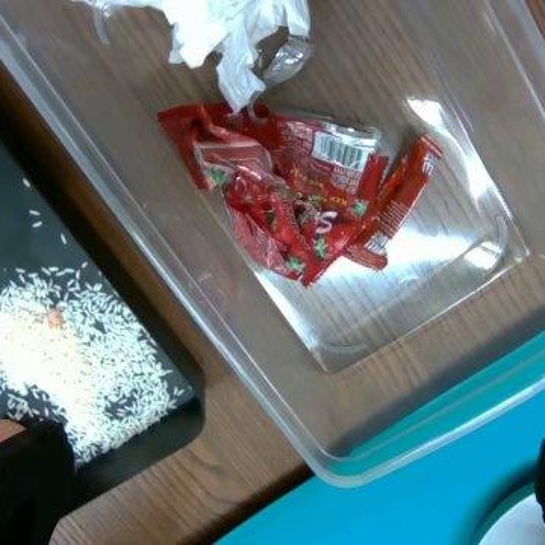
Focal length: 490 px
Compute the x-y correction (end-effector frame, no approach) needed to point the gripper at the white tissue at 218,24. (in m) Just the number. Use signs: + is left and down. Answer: (+0.041, -0.076)
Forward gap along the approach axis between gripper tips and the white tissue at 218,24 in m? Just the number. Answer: 0.194
